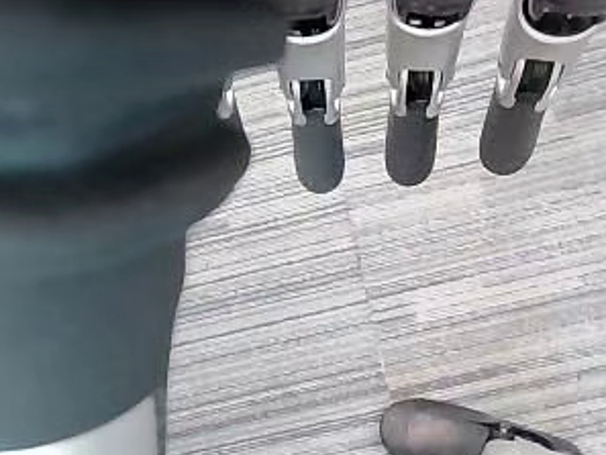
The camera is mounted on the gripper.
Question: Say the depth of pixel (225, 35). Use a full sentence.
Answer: From the viewpoint of this photo, pixel (225, 35) is 62 millimetres away.

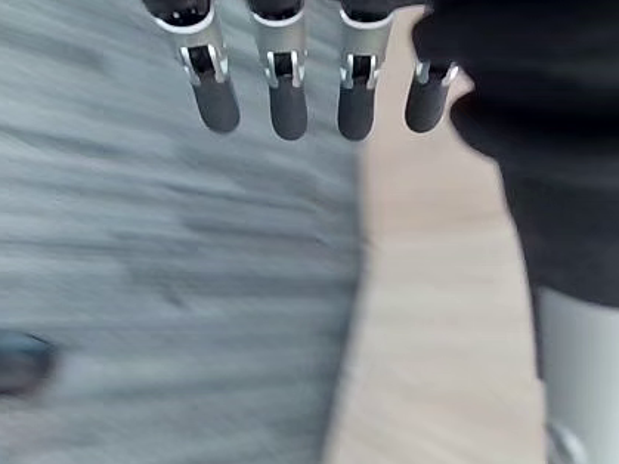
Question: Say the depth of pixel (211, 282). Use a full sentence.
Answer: From the viewpoint of this photo, pixel (211, 282) is 587 millimetres away.

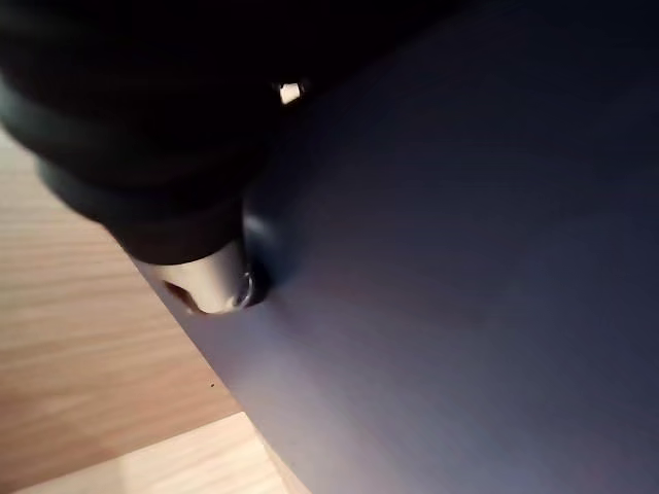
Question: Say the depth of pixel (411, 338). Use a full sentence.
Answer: From the viewpoint of this photo, pixel (411, 338) is 74 millimetres away.

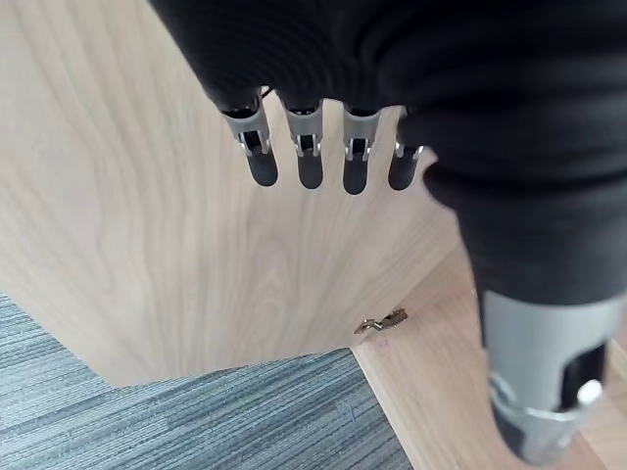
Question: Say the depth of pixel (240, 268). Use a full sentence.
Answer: From the viewpoint of this photo, pixel (240, 268) is 305 millimetres away.

